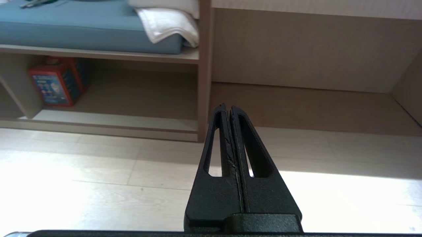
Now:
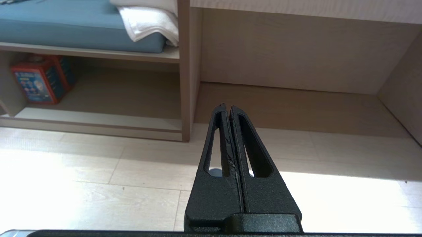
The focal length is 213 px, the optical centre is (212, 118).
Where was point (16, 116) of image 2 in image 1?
[34, 118]
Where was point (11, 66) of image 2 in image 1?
[29, 69]
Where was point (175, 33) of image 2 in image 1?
[194, 34]
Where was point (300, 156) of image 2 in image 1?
[316, 155]
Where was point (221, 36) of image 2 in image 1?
[233, 36]
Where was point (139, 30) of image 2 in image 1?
[159, 31]
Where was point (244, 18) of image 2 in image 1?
[257, 18]
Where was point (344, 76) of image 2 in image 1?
[357, 75]
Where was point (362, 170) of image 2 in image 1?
[380, 169]
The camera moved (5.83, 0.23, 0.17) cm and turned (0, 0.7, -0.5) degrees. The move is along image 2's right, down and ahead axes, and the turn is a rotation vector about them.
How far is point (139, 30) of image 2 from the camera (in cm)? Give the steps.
Same point in image 1: (159, 31)
Lens distortion: small
Without the rotation = (159, 31) rotated by (0, -0.7, 0.5) degrees = (157, 30)
Disparity in x = 157 - 139 = 18 px
Pixels from centre = 157 - 212 = -55 px
Depth = (focal length * move right - pixels from centre * move ahead) / disparity = (213 * 5.83 - (-55) * 0.17) / 18 = (1241.79 - (-9.35)) / 18 = 1251.14 / 18 = 69.5 cm
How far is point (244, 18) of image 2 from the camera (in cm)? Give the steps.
Same point in image 1: (257, 18)
Lens distortion: small
Without the rotation = (257, 18) rotated by (0, -0.7, 0.5) degrees = (255, 19)
Disparity in x = 255 - 244 = 11 px
Pixels from centre = 255 - 212 = 43 px
Depth = (focal length * move right - pixels from centre * move ahead) / disparity = (213 * 5.83 - 43 * 0.17) / 11 = (1241.79 - 7.31) / 11 = 1234.48 / 11 = 112.2 cm
